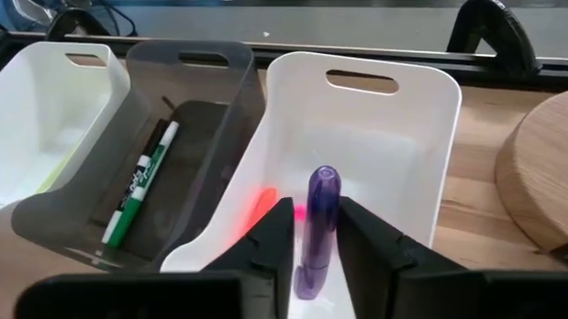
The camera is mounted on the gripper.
<question>which of pixel (207, 107) and pixel (529, 119) does the camera see from farther away
1. pixel (207, 107) 2. pixel (529, 119)</question>
<answer>1</answer>
<question>Which of pixel (446, 202) and pixel (217, 26) is the camera farther from?
1. pixel (446, 202) 2. pixel (217, 26)</question>
<answer>2</answer>
<question>Compute the depth of pixel (195, 86) in camera coordinates.
1. 62.5 centimetres 2. 32.6 centimetres</question>
<answer>2</answer>
<question>Which of the two, pixel (35, 203) or pixel (24, 60), is further from the camera?
1. pixel (35, 203) 2. pixel (24, 60)</question>
<answer>2</answer>
